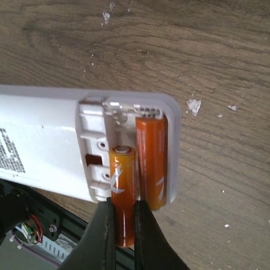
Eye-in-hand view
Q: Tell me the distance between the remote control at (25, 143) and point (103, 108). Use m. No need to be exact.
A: Somewhere around 0.04 m.
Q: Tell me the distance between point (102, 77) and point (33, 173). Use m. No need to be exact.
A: Somewhere around 0.22 m.
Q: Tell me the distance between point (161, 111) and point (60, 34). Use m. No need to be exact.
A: Somewhere around 0.30 m.
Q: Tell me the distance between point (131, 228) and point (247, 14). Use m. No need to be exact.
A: Somewhere around 0.24 m.
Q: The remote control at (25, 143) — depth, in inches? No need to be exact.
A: I'd estimate 4 in.
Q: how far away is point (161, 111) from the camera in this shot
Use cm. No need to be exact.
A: Depth: 8 cm.
